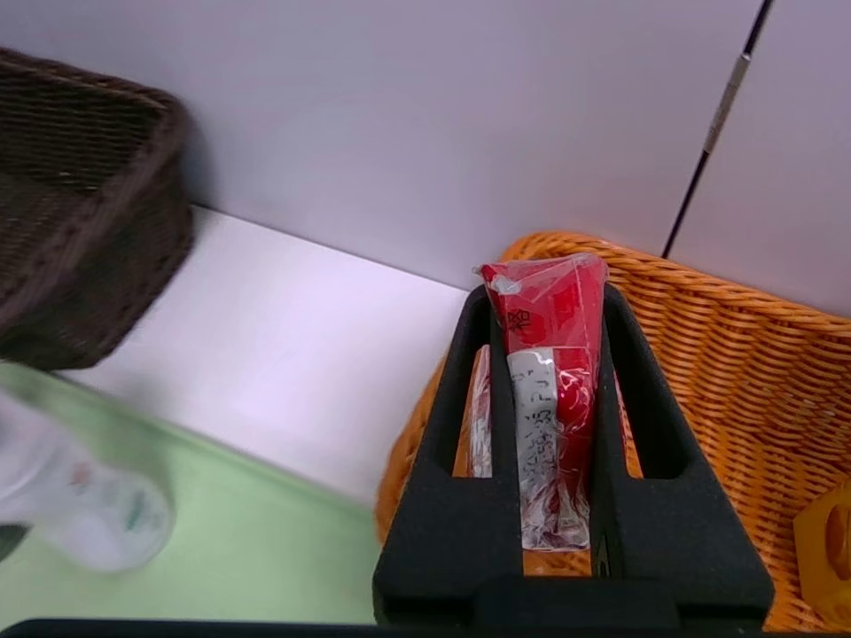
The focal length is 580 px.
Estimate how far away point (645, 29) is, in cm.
22.5
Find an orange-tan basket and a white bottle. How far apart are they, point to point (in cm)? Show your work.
Orange-tan basket: at (805, 388), depth ≈ 31.2 cm
White bottle: at (5, 466), depth ≈ 20.2 cm
Difference in the image plane ≈ 34.3 cm
Depth difference = 31.2 - 20.2 = 11.0 cm
Distance = sqrt(difference in the image plane^2 + depth difference^2) = sqrt(34.3^2 + 11.0^2) = 36.0 cm
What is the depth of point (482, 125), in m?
0.292
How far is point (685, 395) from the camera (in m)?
0.346
